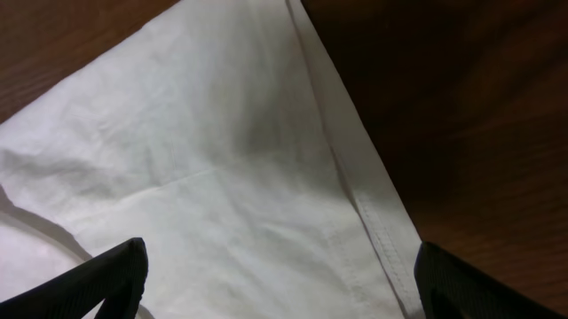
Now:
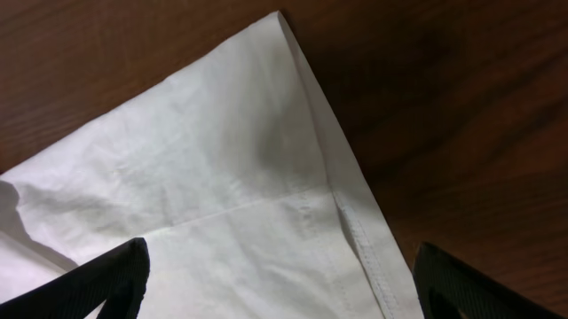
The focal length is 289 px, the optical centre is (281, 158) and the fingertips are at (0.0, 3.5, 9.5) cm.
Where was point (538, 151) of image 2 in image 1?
[556, 89]
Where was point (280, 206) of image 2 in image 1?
[273, 161]
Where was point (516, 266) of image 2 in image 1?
[526, 213]
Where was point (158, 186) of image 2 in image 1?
[143, 145]
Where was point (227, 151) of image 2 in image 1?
[215, 104]
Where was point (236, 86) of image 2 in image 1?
[221, 31]
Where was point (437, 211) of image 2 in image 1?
[442, 159]
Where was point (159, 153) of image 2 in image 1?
[141, 110]
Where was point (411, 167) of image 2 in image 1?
[415, 112]
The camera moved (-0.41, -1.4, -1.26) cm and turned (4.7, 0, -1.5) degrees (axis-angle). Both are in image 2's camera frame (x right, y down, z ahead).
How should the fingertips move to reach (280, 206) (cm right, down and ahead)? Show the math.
In image 1: (273, 161)
Lens distortion: small
With the camera's turn undone = (273, 161) rotated by (-4.7, 0, 1.5) degrees = (273, 185)
Parallax in y = 185 - 206 = -21 px
Pixels from centre = 185 - 158 = 27 px
Depth = (focal length × move down - pixels from centre × move ahead) / parallax = (289 × (-1.4) - 27 × (-1.26)) / (-21) = (-404.6 - (-34.02)) / (-21) = -370.58 / (-21) = 17.6 cm
Right of the camera = (x - centre x) × depth / focal length = (280 - 281) × 17.6 / 289 = -0.1 cm
Down from the camera = (y - centre y) × depth / focal length = (206 - 158) × 17.6 / 289 = 2.9 cm
Offset = (right, down, depth) - fingertips = (-0.1, 2.9, 17.6) - (0.0, 3.5, 9.5) = (-0.1, -0.6, 8.1) cm
If I closed now, would that point be between the fingertips? no
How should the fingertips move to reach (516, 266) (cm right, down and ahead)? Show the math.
In image 1: (526, 213)
Lens distortion: small
With the camera's turn undone = (526, 213) rotated by (-4.7, 0, 1.5) degrees = (529, 245)
Parallax in y = 245 - 266 = -21 px
Pixels from centre = 245 - 158 = 87 px
Depth = (focal length × move down - pixels from centre × move ahead) / parallax = (289 × (-1.4) - 87 × (-1.26)) / (-21) = (-404.6 - (-109.62)) / (-21) = -294.98 / (-21) = 14.0 cm
Right of the camera ≈ 11.6 cm
Down from the camera ≈ 5.3 cm
Offset = (right, down, depth) - fingertips = (11.6, 5.3, 14.0) - (0.0, 3.5, 9.5) = (11.6, 1.8, 4.5) cm
If I closed now, would that point be between the fingertips? no
